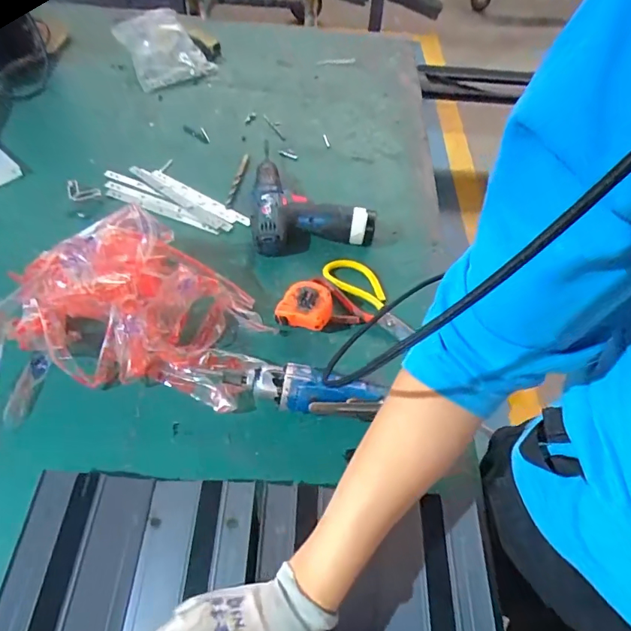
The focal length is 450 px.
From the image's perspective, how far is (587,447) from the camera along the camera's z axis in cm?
36.7

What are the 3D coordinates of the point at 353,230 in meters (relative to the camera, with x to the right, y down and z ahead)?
(0.056, -0.126, 0.669)

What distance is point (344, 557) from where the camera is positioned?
0.36 metres

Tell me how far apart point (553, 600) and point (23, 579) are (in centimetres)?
52.4

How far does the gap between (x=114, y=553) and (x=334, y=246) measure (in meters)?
0.48

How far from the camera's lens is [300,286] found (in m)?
0.59

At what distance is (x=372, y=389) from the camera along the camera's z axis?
531mm

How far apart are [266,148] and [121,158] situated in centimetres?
29.8

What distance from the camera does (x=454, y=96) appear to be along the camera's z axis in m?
1.90

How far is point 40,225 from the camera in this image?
672mm

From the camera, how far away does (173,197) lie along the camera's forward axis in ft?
2.35

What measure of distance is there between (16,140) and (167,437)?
58.6 centimetres

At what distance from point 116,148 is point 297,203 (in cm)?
40.7

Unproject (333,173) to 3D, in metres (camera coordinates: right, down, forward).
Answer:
(0.030, -0.247, 0.791)

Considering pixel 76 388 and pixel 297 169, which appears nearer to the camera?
pixel 76 388

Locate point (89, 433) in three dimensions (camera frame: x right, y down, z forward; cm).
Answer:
(-26.2, 13.7, 52.0)

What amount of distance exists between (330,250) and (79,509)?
0.46 metres

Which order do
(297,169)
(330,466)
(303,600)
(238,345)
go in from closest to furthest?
(303,600) < (330,466) < (238,345) < (297,169)

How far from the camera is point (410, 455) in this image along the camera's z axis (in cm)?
37.0

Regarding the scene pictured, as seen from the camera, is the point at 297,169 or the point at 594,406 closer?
the point at 594,406

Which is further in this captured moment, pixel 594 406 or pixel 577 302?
pixel 594 406

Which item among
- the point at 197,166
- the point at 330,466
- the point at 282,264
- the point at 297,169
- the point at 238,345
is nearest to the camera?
the point at 330,466

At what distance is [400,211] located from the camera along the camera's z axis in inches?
29.72
